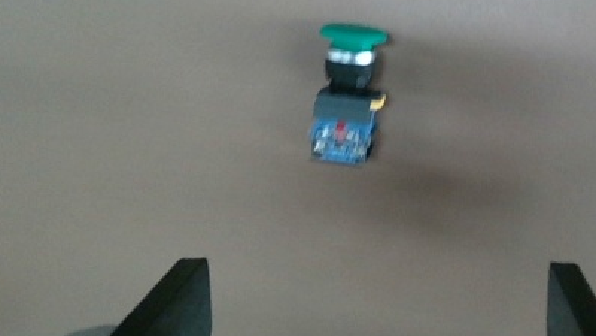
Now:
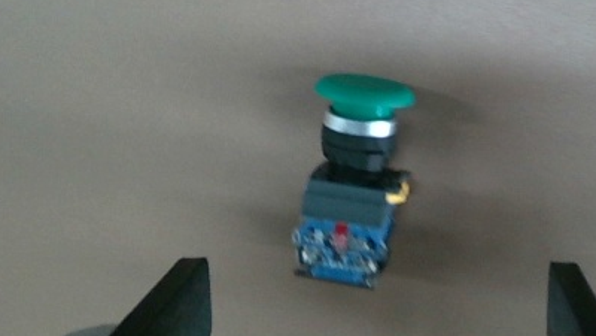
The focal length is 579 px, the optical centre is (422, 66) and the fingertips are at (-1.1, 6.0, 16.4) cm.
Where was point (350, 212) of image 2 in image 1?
[346, 114]
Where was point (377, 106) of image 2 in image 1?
[362, 42]
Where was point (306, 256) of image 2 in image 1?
[317, 147]
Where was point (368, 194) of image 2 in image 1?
[358, 103]
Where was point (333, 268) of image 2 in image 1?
[334, 154]
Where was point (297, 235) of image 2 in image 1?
[310, 133]
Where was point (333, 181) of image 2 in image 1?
[334, 95]
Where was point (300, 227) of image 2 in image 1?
[312, 128]
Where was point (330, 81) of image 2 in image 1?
[330, 28]
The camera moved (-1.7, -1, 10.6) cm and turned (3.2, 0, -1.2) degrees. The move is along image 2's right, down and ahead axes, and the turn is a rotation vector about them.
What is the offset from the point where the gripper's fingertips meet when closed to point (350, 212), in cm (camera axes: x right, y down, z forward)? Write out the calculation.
Match in image 1: (346, 114)
Lens distortion: small
Without the rotation = (346, 114) rotated by (-3.2, 0, 1.2) degrees = (344, 145)
Disparity in y = 145 - 212 = -67 px
Pixels from centre = 145 - 66 = 79 px
Depth = (focal length * move down - pixels from centre * move ahead) / disparity = (579 * (-1) - 79 * 10.6) / (-67) = (-579 - 837.4) / (-67) = -1416.4 / (-67) = 21.1 cm
Right of the camera = (x - centre x) * depth / focal length = (350 - 422) * 21.1 / 579 = -2.6 cm
Down from the camera = (y - centre y) * depth / focal length = (212 - 66) * 21.1 / 579 = 5.3 cm
From the fingertips = (right, down, depth) - fingertips = (-2.6, 5.3, 21.1) - (-1.1, 6.0, 16.4) = (-1.5, -0.7, 4.7) cm
Would closing now pinch that exact spot? no
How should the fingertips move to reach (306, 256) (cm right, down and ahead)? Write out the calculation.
Match in image 1: (317, 147)
Lens distortion: small
Without the rotation = (317, 147) rotated by (-3.2, 0, 1.2) degrees = (314, 178)
Disparity in y = 178 - 256 = -78 px
Pixels from centre = 178 - 66 = 112 px
Depth = (focal length * move down - pixels from centre * move ahead) / disparity = (579 * (-1) - 112 * 10.6) / (-78) = (-579 - 1187.2) / (-78) = -1766.2 / (-78) = 22.6 cm
Right of the camera = (x - centre x) * depth / focal length = (306 - 422) * 22.6 / 579 = -4.5 cm
Down from the camera = (y - centre y) * depth / focal length = (256 - 66) * 22.6 / 579 = 7.4 cm
From the fingertips = (right, down, depth) - fingertips = (-4.5, 7.4, 22.6) - (-1.1, 6.0, 16.4) = (-3.4, 1.4, 6.2) cm
Would closing now pinch that exact spot? no
